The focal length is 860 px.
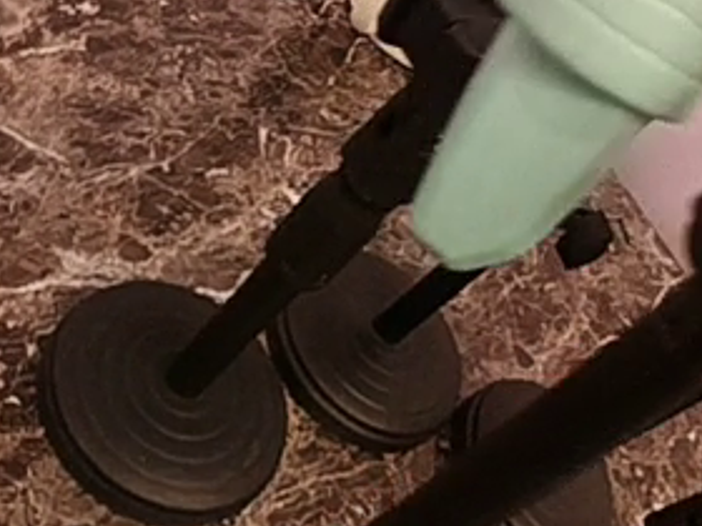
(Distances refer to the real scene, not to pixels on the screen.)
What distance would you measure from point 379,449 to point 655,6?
336mm

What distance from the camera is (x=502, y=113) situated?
0.11m

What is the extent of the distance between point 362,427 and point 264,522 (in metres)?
0.07

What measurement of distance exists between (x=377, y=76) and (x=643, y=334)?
0.53 metres

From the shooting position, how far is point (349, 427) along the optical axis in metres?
0.39

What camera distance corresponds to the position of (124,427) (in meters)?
0.31

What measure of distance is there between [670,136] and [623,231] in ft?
0.51

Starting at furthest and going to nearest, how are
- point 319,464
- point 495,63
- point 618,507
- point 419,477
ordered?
point 618,507
point 419,477
point 319,464
point 495,63

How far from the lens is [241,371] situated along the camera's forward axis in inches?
14.18

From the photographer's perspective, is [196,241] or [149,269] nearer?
[149,269]

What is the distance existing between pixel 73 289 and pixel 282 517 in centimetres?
13.3

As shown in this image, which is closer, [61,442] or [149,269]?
[61,442]

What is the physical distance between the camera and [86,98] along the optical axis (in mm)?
429

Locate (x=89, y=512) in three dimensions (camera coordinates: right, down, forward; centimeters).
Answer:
(-9.8, 9.4, 30.5)

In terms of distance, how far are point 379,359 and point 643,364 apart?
31.6 cm

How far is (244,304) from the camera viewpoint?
0.29 meters

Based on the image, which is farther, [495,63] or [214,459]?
[214,459]

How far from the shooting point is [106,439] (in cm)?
30.9

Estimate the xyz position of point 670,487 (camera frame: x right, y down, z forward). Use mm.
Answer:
(214, 146, 532)

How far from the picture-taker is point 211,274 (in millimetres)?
410

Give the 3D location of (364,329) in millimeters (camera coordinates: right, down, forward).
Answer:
(7, 32, 420)

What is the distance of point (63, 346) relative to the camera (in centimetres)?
32.3

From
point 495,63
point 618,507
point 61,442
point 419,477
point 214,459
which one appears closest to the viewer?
point 495,63
